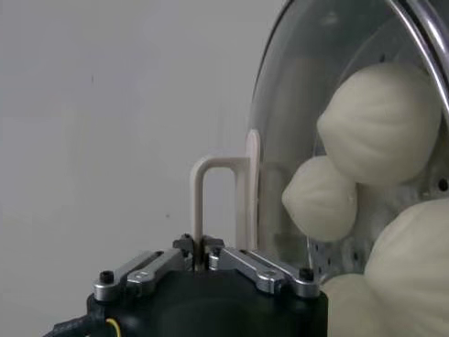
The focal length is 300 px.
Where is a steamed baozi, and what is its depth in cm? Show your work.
Location: (378, 121)
Opposite edges: (359, 71), (406, 180)
Span in the image = √((406 − 359)² + (180 − 71)²) = 119 px
True span ≈ 7.5 cm
Distance from the camera = focal length × true span ÷ span in the image = 300 × 7.5 ÷ 119 = 18.9 cm
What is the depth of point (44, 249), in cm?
53.8
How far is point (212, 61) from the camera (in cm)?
50.2
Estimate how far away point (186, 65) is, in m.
0.504
